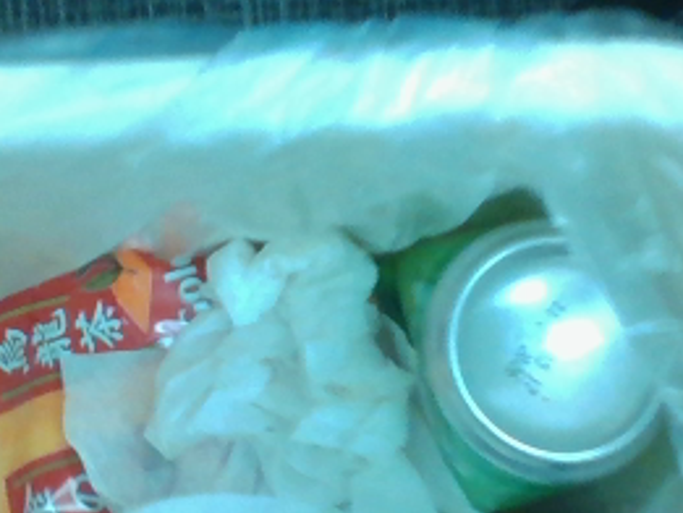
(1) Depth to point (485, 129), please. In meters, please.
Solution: 0.365
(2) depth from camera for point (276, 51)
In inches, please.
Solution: 14.1
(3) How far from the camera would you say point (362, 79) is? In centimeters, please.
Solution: 35.9
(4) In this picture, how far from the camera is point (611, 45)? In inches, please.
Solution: 14.4
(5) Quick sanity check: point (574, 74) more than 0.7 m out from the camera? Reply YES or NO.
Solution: NO
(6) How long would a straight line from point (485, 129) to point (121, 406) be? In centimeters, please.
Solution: 12.7
